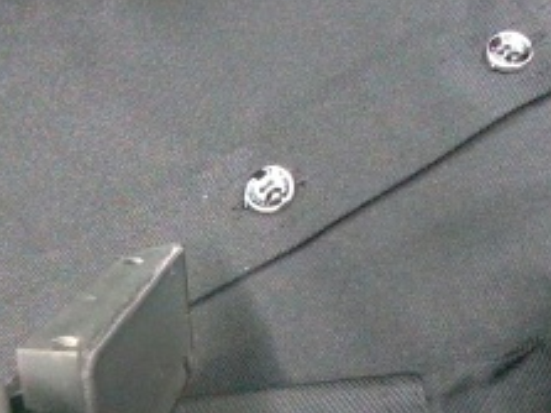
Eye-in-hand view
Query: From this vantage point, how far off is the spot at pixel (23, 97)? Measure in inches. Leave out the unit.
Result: 5.8
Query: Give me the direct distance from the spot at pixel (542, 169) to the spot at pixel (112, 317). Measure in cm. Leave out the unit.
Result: 8.9
